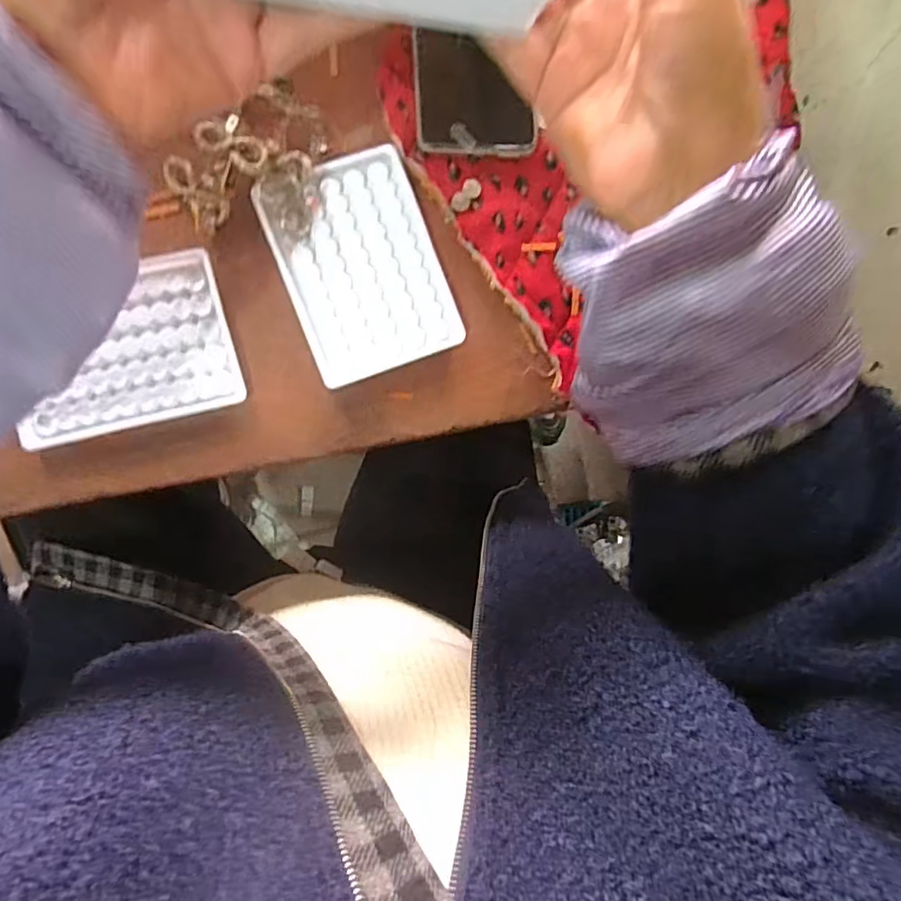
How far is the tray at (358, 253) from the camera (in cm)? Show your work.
Edges: (320, 163), (397, 369)
Physical size ≈ 13.9 cm
Size in pixels = √((397 - 320)² + (369 - 163)²) = 220 px
Focal length ≈ 580 px
Distance from the camera = focal length × physical size / size in pixels = 580 × 13.9 / 220 = 36.6 cm
